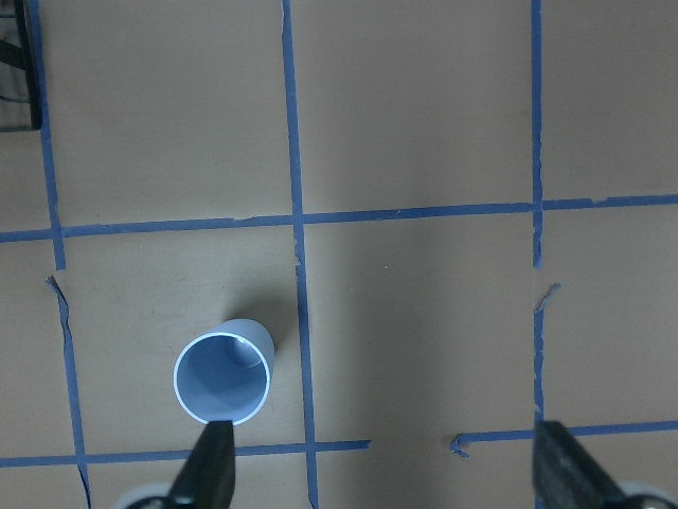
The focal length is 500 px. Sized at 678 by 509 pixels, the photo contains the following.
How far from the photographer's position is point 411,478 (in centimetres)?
53.3

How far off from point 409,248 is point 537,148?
15.9 cm

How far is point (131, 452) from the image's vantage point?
1.722 ft

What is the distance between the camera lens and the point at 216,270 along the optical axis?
1.637 ft

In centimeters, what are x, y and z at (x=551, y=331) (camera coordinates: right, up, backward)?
(21.0, -8.0, -51.3)

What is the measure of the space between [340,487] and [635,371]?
335 millimetres

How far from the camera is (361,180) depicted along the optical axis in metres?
0.49

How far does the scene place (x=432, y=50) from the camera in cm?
47.1

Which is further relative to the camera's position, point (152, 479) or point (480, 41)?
point (152, 479)

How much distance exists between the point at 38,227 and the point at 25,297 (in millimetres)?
73

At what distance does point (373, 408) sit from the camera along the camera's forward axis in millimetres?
522

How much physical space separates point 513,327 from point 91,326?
43.2 centimetres

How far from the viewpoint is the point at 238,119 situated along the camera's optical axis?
0.48 meters

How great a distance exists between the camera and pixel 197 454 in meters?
0.12

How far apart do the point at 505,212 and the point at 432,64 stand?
0.16 meters

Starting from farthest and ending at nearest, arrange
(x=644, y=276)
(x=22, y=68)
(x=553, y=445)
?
(x=644, y=276) > (x=22, y=68) > (x=553, y=445)

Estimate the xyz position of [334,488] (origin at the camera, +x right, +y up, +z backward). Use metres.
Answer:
(-0.015, -0.253, -0.534)

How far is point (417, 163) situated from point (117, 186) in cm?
29.5

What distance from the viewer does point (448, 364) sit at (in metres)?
0.52

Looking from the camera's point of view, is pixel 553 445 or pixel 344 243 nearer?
pixel 553 445

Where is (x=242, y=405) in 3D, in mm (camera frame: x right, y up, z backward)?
(-95, -136, -445)

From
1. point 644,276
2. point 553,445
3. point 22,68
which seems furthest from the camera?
point 644,276

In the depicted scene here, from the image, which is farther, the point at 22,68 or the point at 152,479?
the point at 152,479
